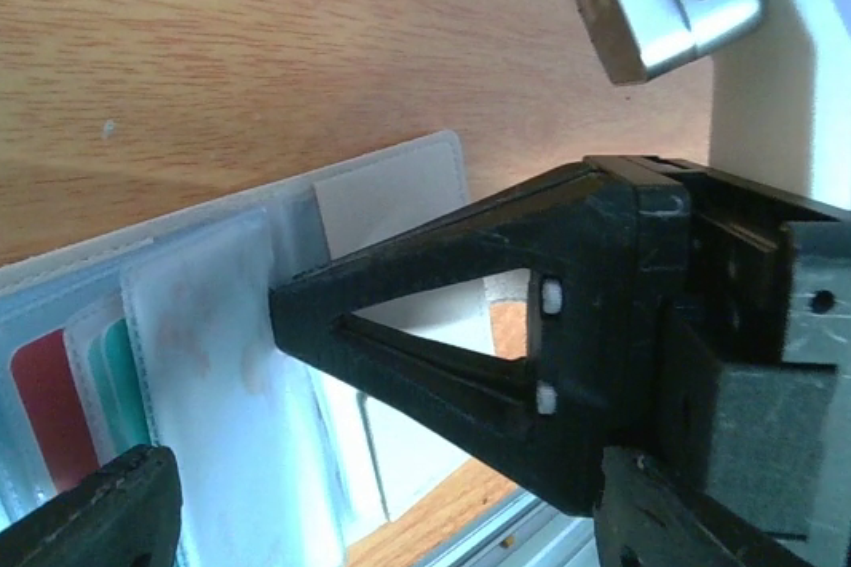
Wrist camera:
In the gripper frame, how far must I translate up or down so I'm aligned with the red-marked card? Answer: up by 0.1 cm
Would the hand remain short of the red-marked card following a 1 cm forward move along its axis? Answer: yep
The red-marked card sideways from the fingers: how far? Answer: left by 6.6 cm
